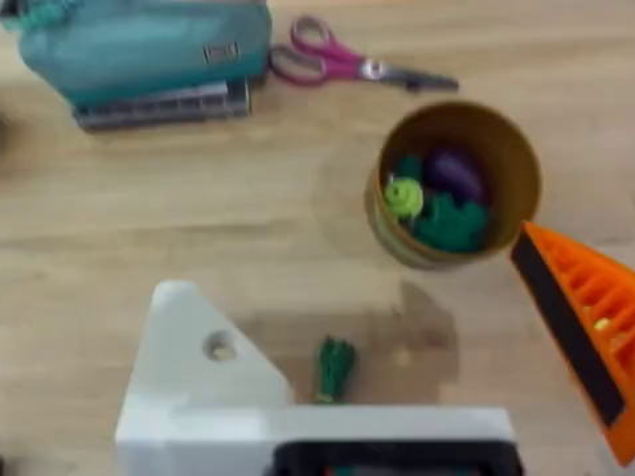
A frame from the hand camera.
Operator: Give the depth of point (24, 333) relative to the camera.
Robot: 0.487m
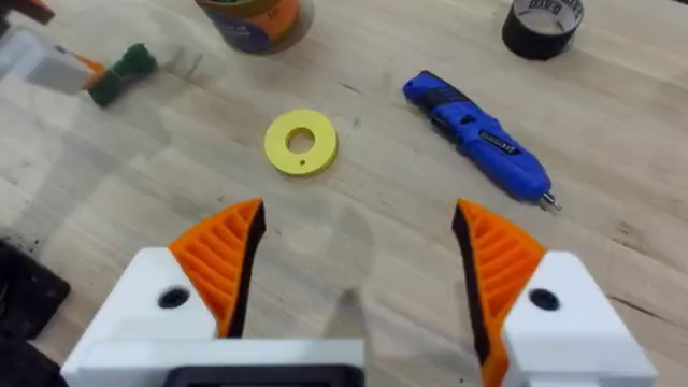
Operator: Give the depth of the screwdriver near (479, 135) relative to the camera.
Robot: 0.436m
